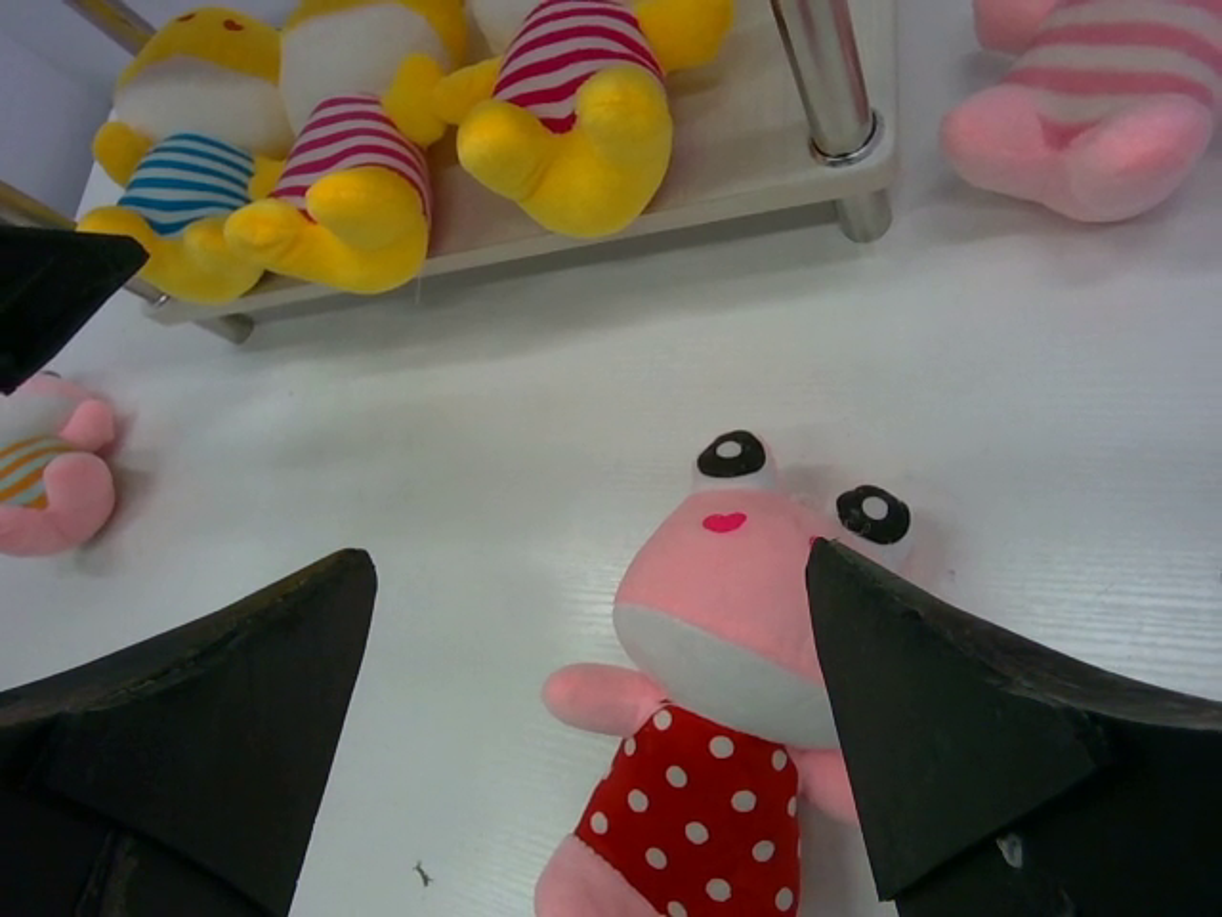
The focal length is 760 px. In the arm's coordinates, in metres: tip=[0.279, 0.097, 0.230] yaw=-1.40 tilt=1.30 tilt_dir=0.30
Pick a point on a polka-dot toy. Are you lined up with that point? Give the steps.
Polka-dot toy: at (690, 816)
Going straight down, the gripper lands at: (761, 645)
Offset right in the image ≈ -0.037 m
Offset up in the image ≈ -0.052 m
Image right, in the arm's axes = (cos(yaw), sin(yaw)) = (cos(-1.40), sin(-1.40)) = (0.170, -0.985)
Image up, in the arm's axes = (-sin(yaw), cos(yaw)) = (0.985, 0.170)
Move = offset right · image right + offset up · image up = -0.037 · (0.170, -0.985) + (-0.052) · (0.985, 0.170) = (-0.058, 0.028) m
Goal = tip + move = (0.279, 0.097) + (-0.058, 0.028) = (0.221, 0.125) m
Length of the move = √((-0.058)² + 0.028²) = 0.064 m
Lined up (within 0.02 m)? 0.064 ≥ 0.02, so no
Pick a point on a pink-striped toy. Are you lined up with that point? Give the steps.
Pink-striped toy: at (1096, 125)
Going straight down, the gripper lands at: (761, 645)
Offset right in the image ≈ 0.138 m
Offset up in the image ≈ 0.177 m
Image right, in the arm's axes = (cos(yaw), sin(yaw)) = (cos(-1.40), sin(-1.40)) = (0.170, -0.985)
Image up, in the arm's axes = (-sin(yaw), cos(yaw)) = (0.985, 0.170)
Move = offset right · image right + offset up · image up = 0.138 · (0.170, -0.985) + 0.177 · (0.985, 0.170) = (0.198, -0.106) m
Goal = tip + move = (0.279, 0.097) + (0.198, -0.106) = (0.477, -0.009) m
Length of the move = √(0.198² + (-0.106)²) = 0.225 m
Lined up (within 0.02 m)? 0.225 ≥ 0.02, so no
